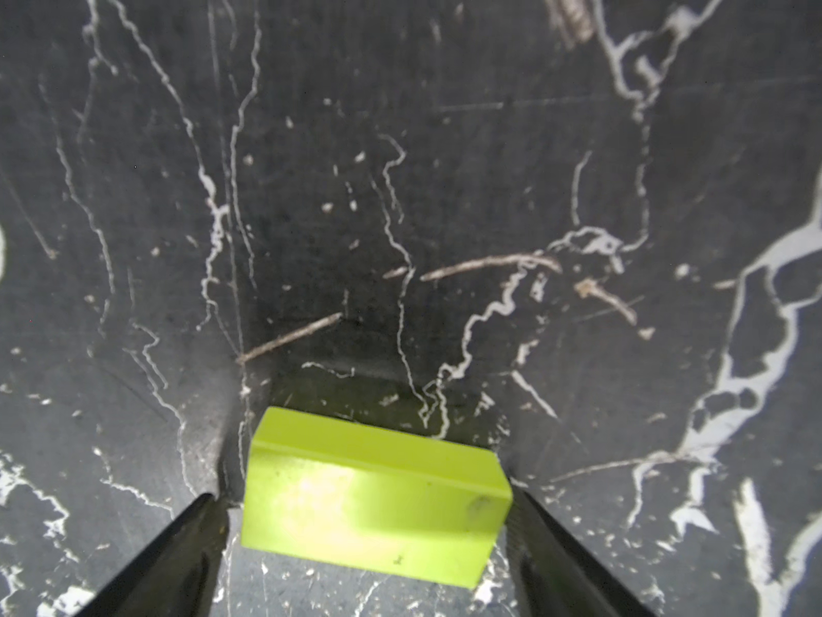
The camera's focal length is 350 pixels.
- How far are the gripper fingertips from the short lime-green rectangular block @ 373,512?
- 1.9 centimetres
